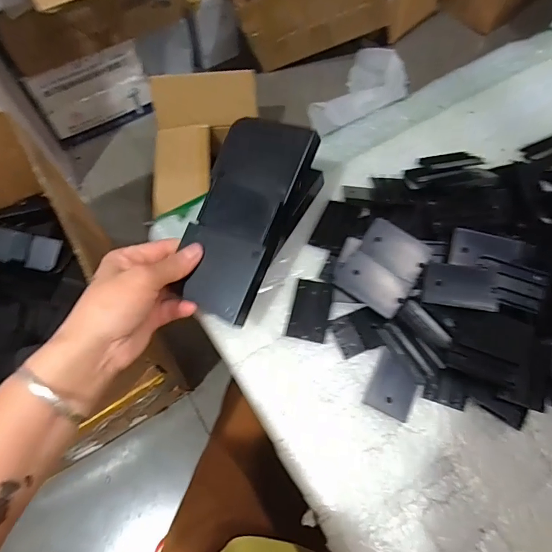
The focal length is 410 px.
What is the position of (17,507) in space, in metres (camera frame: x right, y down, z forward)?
(-0.161, 0.144, 0.257)

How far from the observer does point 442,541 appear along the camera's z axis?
30.0cm

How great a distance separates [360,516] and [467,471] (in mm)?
90

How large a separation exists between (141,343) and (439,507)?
0.833ft

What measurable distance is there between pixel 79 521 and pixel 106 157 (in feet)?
3.54

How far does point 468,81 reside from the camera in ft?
1.55

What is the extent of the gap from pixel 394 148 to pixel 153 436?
3.175 feet

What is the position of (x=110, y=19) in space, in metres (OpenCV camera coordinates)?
(-0.450, -0.699, 1.126)

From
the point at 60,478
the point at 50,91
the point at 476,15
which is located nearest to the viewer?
the point at 60,478

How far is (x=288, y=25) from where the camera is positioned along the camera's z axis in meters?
1.33

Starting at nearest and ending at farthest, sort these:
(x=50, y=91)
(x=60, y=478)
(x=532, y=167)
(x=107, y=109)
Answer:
(x=532, y=167) < (x=60, y=478) < (x=50, y=91) < (x=107, y=109)

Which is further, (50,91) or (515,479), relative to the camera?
(50,91)

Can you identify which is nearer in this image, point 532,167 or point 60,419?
point 60,419

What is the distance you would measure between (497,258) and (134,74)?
1345 millimetres

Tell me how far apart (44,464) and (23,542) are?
0.94 metres

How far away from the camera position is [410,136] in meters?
0.44

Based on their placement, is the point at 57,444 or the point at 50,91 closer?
the point at 57,444

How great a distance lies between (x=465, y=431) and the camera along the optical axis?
326mm

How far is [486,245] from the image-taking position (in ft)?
1.14

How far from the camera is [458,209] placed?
0.38 m

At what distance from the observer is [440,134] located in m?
0.45

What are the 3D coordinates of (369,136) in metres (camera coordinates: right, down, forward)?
(0.100, -0.149, 0.439)

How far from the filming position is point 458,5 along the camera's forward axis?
155.6 cm
